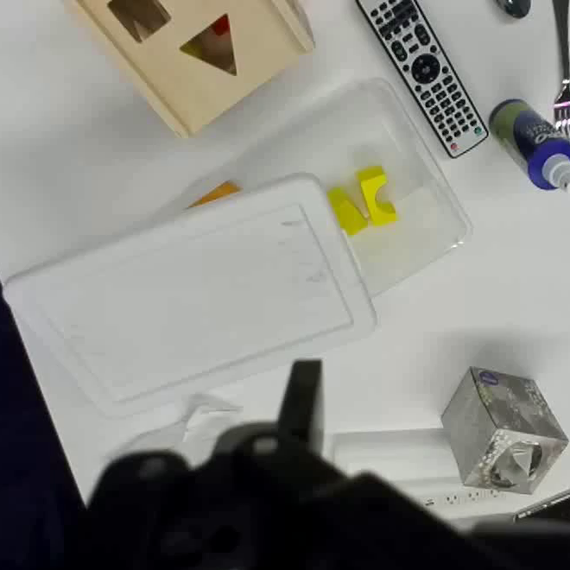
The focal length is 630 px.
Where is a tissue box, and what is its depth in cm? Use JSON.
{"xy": [507, 427], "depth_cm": 82.3}
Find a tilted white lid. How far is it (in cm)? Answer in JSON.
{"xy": [196, 294], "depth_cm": 65.5}
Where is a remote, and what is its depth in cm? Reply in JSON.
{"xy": [427, 72], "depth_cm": 66.0}
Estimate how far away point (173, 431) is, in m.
0.913
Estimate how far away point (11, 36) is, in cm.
60.7
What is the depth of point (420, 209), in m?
0.772
